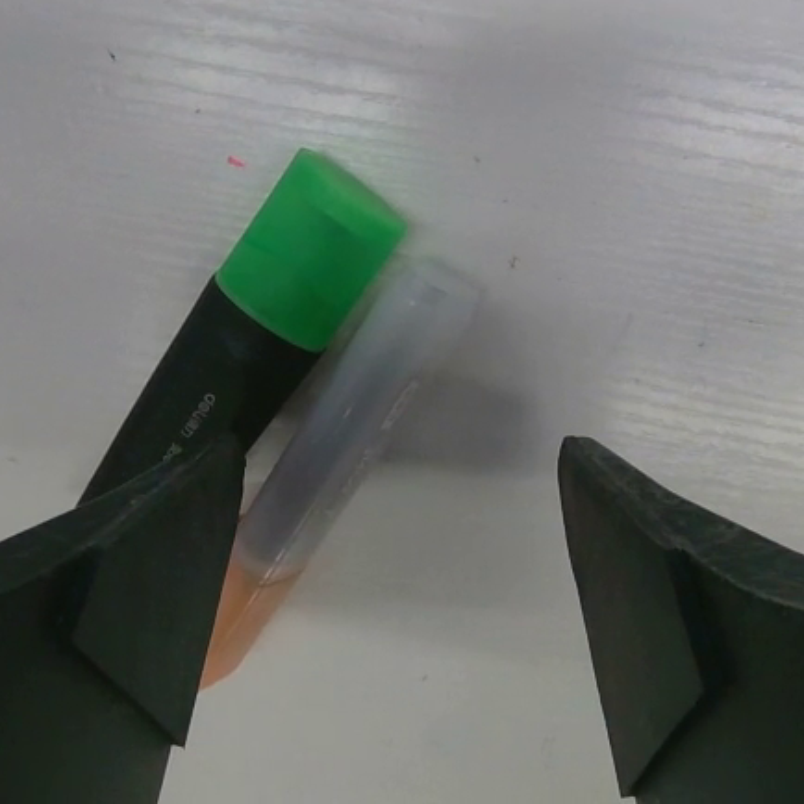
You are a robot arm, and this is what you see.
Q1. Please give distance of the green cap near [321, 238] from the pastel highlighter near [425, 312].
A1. About 2.6 cm.

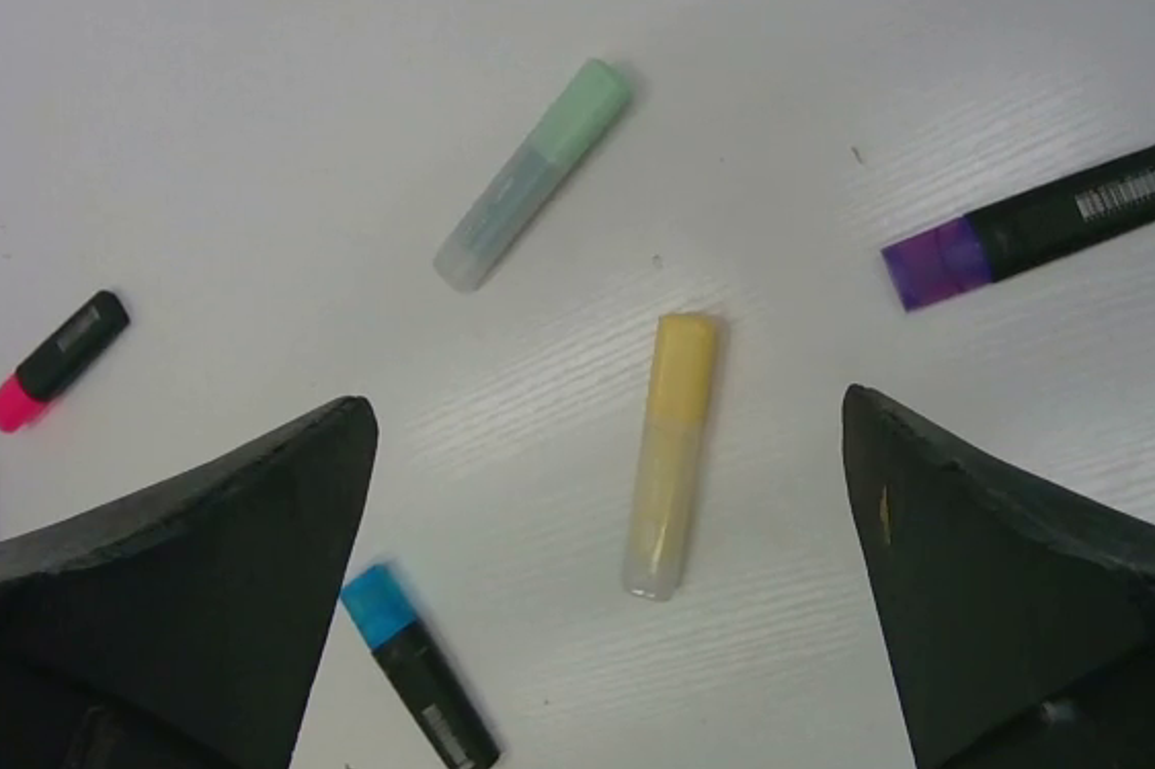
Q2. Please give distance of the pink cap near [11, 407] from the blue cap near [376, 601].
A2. About 24.9 cm.

